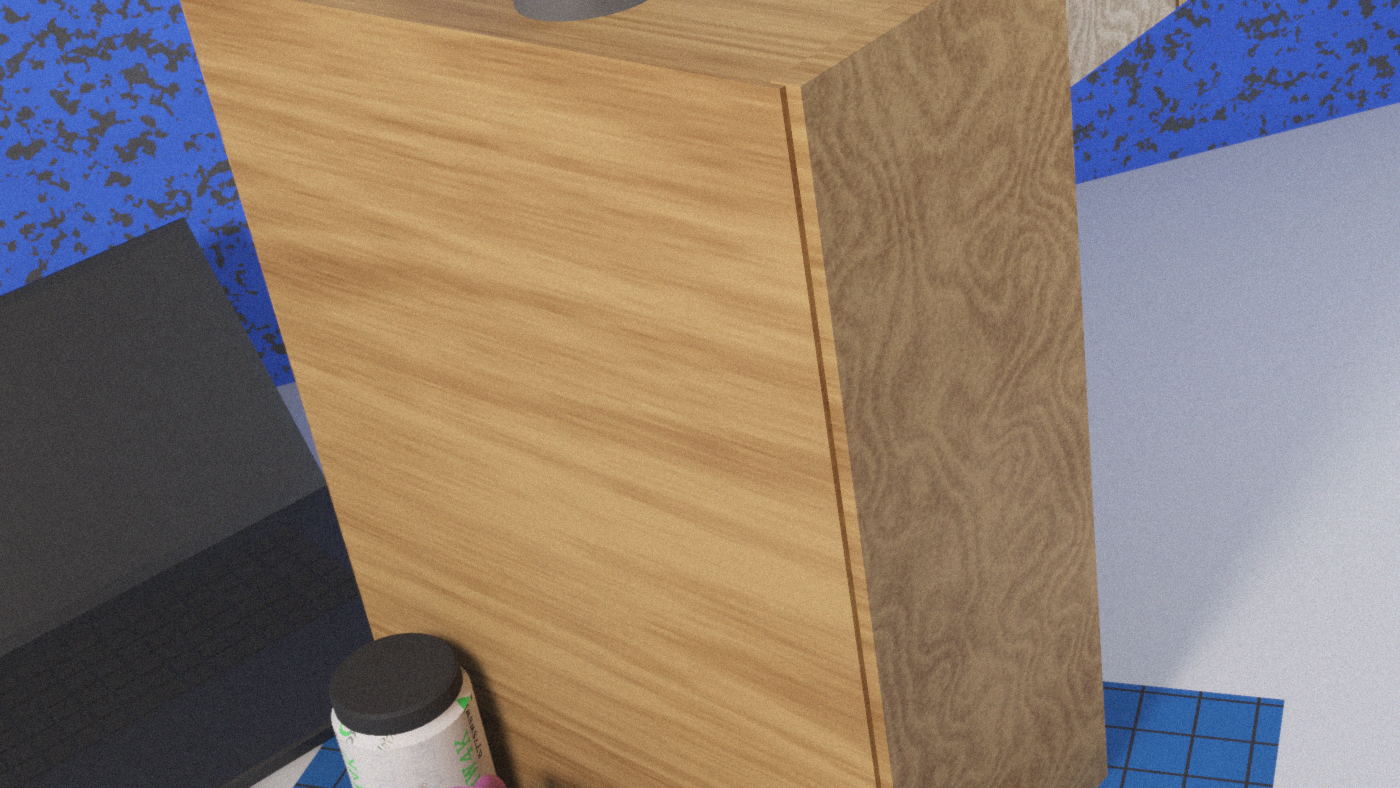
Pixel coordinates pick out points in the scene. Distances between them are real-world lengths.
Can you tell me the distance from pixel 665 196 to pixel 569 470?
18.7cm

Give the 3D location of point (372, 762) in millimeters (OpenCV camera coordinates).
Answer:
(-172, 194, 1014)

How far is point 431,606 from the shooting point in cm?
105.7

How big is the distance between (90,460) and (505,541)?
471mm

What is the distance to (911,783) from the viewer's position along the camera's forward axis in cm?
87.6

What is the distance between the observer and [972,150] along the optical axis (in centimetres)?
78.6

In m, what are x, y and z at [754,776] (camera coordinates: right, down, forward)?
(0.026, 0.184, 0.928)

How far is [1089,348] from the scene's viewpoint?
141.4 cm

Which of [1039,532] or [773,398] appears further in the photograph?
[1039,532]

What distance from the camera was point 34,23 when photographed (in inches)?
53.86

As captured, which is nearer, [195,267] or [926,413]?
[926,413]

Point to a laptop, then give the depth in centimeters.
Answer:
(158,536), 132.8 centimeters

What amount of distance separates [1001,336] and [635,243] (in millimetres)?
170

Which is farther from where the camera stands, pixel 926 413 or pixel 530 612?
pixel 530 612

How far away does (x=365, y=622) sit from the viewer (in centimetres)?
124.0

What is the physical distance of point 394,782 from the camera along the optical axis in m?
1.019

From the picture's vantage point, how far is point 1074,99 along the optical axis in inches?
63.02

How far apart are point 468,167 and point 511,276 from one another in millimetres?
53
